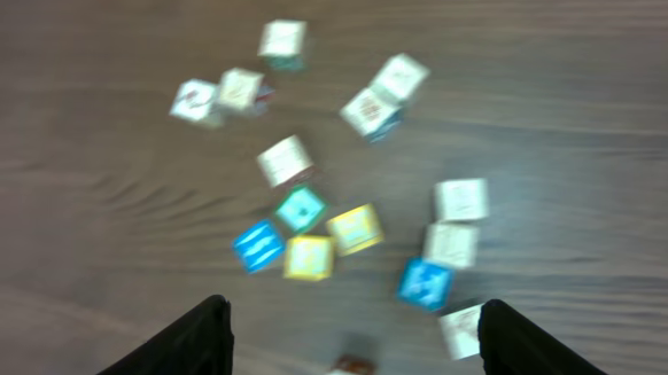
Q: Let me know the depth of the numbered block @ [352, 227]. I need it in inches. Format: JSON
A: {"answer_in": 11.1}
Q: State the lateral offset of the numbered block @ [352, 227] with respect to the gripper tips. I need it in inches. Format: JSON Positive means right.
A: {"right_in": -0.4}
Q: What's the distance from the claw tips to the whitish cube @ [192, 109], in inches? Format: JSON
A: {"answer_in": 11.3}
